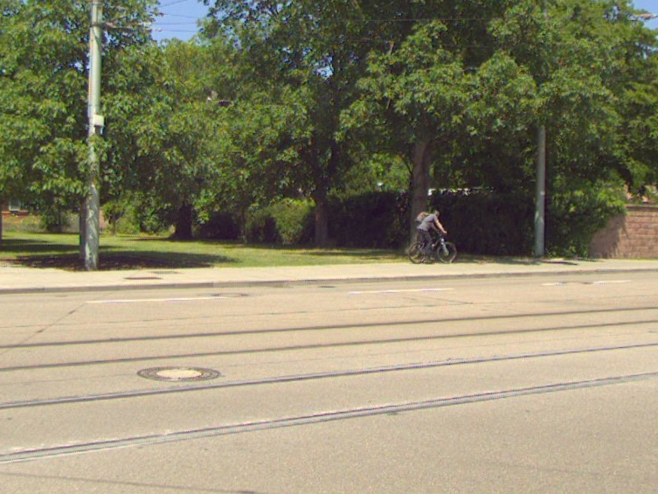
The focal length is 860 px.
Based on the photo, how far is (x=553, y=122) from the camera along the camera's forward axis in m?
33.5

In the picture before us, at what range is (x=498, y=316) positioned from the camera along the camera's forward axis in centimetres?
1247

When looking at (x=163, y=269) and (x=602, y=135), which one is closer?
(x=163, y=269)

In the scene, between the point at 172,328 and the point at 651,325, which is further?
the point at 651,325

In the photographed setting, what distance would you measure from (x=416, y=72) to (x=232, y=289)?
1383cm

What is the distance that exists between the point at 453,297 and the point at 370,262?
804cm

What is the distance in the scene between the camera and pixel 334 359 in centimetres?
833

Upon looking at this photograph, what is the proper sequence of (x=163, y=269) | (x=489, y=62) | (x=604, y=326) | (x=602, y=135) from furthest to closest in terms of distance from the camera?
1. (x=602, y=135)
2. (x=489, y=62)
3. (x=163, y=269)
4. (x=604, y=326)

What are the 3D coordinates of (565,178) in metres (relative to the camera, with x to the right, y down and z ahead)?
(8.65, -2.45, 33.04)

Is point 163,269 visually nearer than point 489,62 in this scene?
Yes

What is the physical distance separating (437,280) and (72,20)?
12.0 m

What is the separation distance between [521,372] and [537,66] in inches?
995

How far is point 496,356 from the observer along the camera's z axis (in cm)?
899

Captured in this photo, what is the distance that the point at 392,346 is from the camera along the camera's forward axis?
9340 millimetres

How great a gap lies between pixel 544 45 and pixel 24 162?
17.5 metres

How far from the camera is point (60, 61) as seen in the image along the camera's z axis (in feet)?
73.7

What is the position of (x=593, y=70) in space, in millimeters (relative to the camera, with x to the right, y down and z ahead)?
(8739, -5682, 29806)

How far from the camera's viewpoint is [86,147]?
21.8 m

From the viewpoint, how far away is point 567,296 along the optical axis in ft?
51.9

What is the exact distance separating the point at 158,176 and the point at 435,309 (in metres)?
13.5

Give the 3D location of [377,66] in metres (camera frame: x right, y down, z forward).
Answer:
(1.45, -5.47, 27.25)

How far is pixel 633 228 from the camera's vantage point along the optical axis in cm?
3480

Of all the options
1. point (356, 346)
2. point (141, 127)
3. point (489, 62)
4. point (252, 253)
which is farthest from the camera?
point (489, 62)
